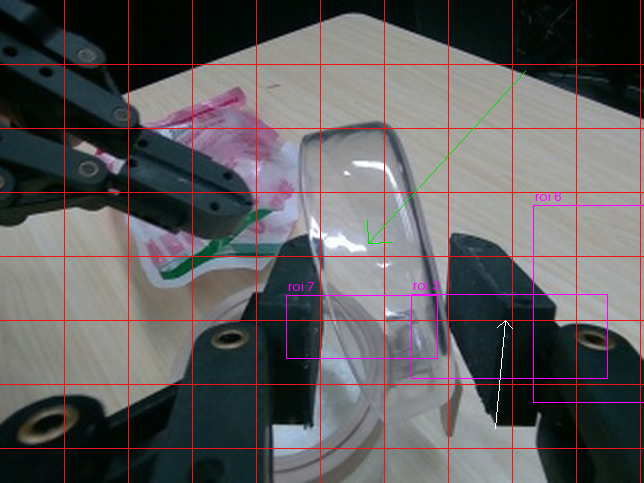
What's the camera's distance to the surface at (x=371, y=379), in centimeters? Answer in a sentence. The distance between the lens and the surface at (x=371, y=379) is 9.2 cm.
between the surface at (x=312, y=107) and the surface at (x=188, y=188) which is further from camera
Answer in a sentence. Of the surface at (x=312, y=107) and the surface at (x=188, y=188), the one sitting further away is the surface at (x=312, y=107).
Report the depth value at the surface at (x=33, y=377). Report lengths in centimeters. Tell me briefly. The camera depth at the surface at (x=33, y=377) is 27.0 cm.
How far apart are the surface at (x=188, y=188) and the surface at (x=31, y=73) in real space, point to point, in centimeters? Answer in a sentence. The distance of the surface at (x=188, y=188) from the surface at (x=31, y=73) is about 5.5 cm.
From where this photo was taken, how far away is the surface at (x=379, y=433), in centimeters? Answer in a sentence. From the lens, the surface at (x=379, y=433) is about 15.0 cm away.
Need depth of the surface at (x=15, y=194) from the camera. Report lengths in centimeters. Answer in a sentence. Measured from the camera, the surface at (x=15, y=194) is 12.2 cm away.
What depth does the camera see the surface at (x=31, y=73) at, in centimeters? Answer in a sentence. The range from the camera to the surface at (x=31, y=73) is 13.2 cm.
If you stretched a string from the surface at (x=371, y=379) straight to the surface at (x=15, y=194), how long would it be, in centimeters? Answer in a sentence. The segment joining the surface at (x=371, y=379) and the surface at (x=15, y=194) has a length of 10.6 cm.
